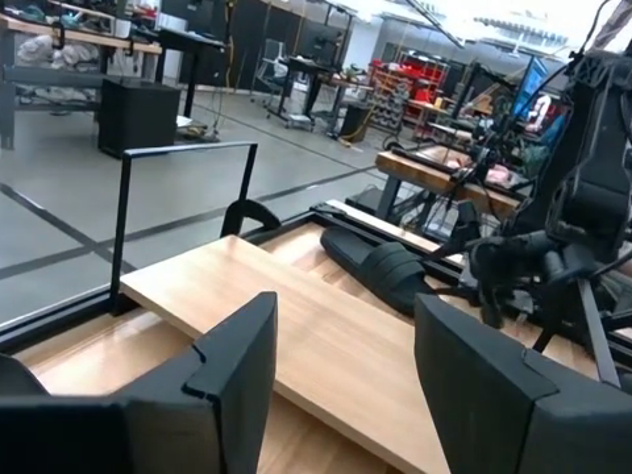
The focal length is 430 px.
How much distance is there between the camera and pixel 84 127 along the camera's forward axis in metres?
4.012

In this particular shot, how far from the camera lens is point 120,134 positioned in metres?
3.377

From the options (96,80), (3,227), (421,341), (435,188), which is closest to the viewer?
(421,341)

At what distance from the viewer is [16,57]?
3.122 meters

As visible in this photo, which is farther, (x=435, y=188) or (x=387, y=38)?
(x=387, y=38)

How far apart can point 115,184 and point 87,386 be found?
2.973m

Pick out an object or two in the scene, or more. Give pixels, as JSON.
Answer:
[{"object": "shelf", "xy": [283, 316]}]

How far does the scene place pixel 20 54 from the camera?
10.374 ft

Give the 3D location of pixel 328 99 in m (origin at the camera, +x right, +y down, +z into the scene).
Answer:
(0.175, -1.918, 5.967)

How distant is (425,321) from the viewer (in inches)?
3.76

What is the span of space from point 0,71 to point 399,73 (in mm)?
3959

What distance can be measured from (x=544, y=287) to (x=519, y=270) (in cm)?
7.4

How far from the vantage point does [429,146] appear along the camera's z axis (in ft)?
7.599

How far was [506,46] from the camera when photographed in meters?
4.908

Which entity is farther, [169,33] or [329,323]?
[169,33]

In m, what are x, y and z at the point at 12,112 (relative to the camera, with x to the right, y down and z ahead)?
(-2.242, -0.919, 3.113)

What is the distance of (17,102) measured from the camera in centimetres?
325.4

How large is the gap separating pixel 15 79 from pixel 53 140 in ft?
1.776
